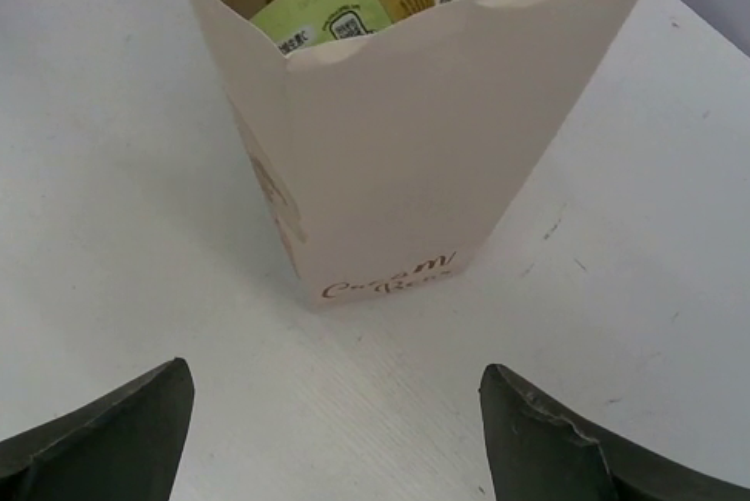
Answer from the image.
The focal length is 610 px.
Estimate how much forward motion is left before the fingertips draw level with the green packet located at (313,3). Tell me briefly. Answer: 17.6 cm or so.
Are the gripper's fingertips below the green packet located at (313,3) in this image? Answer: Yes.
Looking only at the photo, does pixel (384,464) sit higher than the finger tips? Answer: No.
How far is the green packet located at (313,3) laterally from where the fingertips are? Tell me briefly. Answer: Roughly 1.5 cm to the left.
